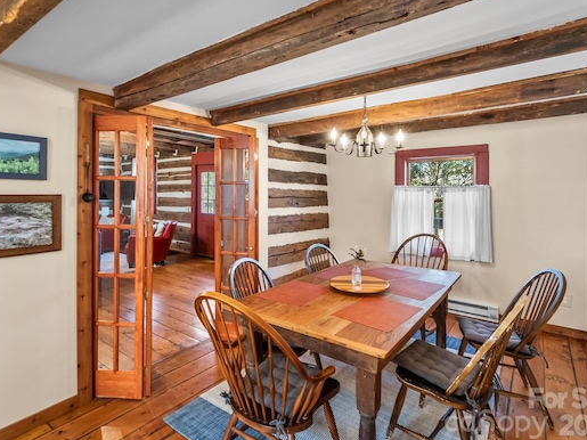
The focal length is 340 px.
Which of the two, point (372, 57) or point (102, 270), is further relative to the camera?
point (102, 270)

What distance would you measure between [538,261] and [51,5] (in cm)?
438

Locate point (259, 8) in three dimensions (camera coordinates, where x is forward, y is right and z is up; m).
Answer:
(1.41, -0.15, 0.91)

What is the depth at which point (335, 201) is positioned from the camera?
4927mm

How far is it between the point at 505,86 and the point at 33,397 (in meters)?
3.97

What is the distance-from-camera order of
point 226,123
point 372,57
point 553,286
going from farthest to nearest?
1. point 226,123
2. point 553,286
3. point 372,57

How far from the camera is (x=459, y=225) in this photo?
3.93 m

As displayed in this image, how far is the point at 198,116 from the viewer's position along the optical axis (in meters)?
3.08

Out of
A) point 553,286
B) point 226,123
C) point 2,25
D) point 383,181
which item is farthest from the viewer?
point 383,181

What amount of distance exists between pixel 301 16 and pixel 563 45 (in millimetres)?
1349

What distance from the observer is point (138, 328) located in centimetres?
244

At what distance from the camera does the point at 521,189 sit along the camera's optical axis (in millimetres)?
3654

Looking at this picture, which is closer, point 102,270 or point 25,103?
point 25,103

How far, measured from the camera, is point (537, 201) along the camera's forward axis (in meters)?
3.59

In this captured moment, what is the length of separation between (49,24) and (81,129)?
2.78 feet

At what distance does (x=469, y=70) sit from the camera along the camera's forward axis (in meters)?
1.97

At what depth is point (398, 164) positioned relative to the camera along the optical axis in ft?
14.3

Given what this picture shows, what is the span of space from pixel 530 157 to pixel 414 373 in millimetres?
2901

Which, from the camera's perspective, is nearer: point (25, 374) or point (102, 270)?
point (25, 374)

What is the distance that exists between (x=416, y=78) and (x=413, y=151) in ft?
7.37

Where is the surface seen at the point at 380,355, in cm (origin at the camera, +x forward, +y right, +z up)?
(143, 36, -56)

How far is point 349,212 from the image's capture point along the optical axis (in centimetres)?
481

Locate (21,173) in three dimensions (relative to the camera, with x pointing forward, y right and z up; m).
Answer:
(1.99, -1.67, 0.28)
